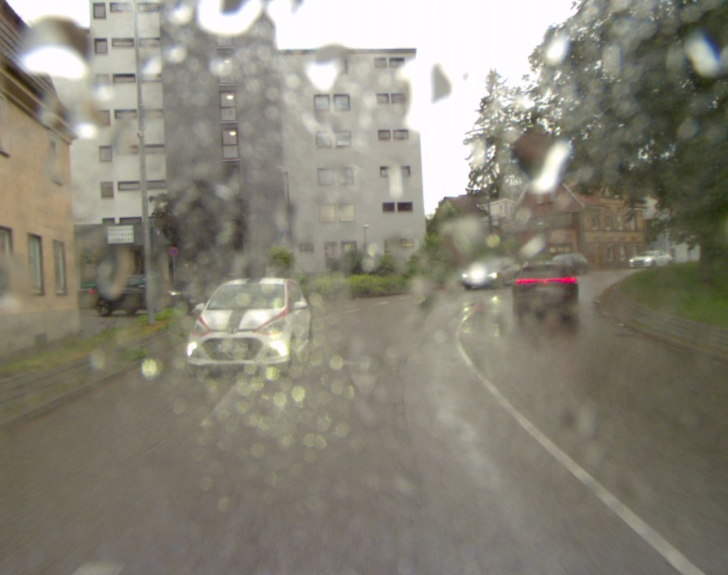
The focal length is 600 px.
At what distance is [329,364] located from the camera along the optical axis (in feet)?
35.1

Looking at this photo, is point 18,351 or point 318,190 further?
point 318,190

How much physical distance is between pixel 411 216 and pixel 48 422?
39943 mm

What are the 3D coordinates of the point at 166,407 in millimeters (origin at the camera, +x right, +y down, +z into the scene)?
(-2619, 1561, 7664)

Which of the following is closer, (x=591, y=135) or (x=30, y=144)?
(x=30, y=144)

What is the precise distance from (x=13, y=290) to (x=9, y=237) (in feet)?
3.98

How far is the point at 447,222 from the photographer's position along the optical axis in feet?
197

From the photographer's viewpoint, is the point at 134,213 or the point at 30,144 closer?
the point at 30,144

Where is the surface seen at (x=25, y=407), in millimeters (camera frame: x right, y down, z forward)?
(-4059, 1430, 6844)

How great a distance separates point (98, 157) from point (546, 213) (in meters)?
40.1

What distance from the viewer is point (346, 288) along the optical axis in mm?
28291

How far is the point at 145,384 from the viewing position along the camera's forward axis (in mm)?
9294

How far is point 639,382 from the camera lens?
8972 mm

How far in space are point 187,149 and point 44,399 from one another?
37460mm

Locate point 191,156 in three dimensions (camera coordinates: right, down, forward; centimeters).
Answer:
(-1252, -939, 4202)

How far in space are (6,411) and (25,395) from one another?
700 mm

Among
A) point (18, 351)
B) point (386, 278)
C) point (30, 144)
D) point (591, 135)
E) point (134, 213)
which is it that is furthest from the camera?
point (134, 213)

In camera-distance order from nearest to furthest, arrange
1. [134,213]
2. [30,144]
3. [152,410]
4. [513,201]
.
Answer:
[152,410] < [30,144] < [134,213] < [513,201]

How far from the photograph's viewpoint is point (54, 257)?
15604 mm

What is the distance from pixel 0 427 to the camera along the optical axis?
6.19m

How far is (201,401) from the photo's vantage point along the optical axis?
26.4ft

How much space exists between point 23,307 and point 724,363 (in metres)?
14.1

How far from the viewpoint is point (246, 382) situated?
9218 mm
